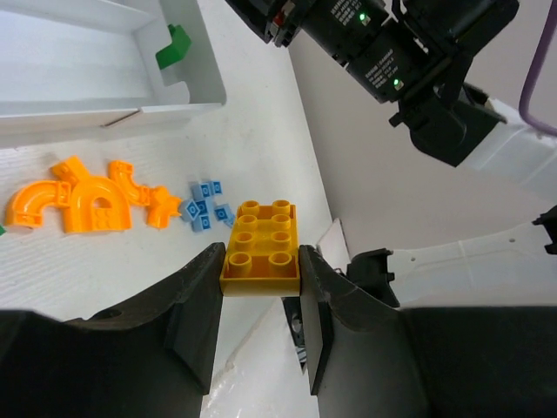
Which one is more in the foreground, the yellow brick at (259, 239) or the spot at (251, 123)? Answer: yellow brick at (259, 239)
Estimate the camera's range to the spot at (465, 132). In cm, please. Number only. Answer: 29.9
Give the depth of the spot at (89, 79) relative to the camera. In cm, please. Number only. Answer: 25.6
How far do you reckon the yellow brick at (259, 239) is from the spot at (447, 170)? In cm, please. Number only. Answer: 67.8
